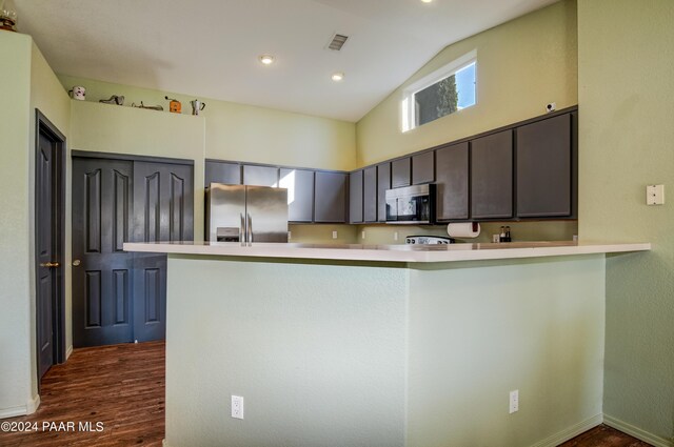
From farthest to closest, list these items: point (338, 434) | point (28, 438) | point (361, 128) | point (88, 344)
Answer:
point (361, 128), point (88, 344), point (28, 438), point (338, 434)

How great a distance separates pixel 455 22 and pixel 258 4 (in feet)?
6.08

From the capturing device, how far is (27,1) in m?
2.88

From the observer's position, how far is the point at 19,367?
7.66 ft

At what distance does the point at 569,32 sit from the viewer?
2861 mm

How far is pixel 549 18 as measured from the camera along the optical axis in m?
3.02

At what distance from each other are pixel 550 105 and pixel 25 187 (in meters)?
3.90

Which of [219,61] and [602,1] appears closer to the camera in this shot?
[602,1]

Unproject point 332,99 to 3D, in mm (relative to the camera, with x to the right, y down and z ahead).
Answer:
(-67, -1765, 5023)

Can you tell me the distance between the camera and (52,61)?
363 cm

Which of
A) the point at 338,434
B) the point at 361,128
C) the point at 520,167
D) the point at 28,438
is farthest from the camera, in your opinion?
the point at 361,128

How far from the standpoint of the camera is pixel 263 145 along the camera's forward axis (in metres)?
5.09

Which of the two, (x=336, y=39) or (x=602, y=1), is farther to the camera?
(x=336, y=39)

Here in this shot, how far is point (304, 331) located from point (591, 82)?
2.50m

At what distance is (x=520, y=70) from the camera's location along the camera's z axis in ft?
10.7

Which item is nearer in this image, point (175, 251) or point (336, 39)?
point (175, 251)

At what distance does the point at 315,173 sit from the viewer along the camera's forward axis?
16.8 feet

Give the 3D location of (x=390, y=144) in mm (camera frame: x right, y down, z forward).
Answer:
(752, -1117, 5004)

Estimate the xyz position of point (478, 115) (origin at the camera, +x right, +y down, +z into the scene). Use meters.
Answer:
(1.47, -1.13, 3.68)

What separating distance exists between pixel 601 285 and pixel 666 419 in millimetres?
799

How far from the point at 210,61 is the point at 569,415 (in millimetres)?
4439

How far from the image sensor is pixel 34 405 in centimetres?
238

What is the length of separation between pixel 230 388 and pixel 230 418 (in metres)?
0.15
